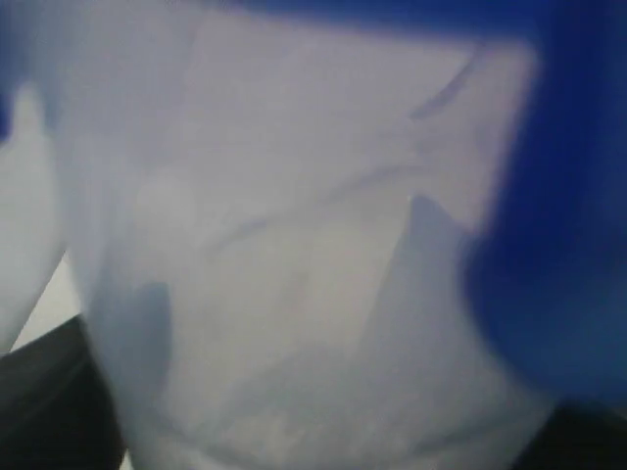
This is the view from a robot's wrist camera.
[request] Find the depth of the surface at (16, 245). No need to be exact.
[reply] Approx. 0.50m
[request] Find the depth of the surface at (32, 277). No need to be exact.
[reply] Approx. 0.50m
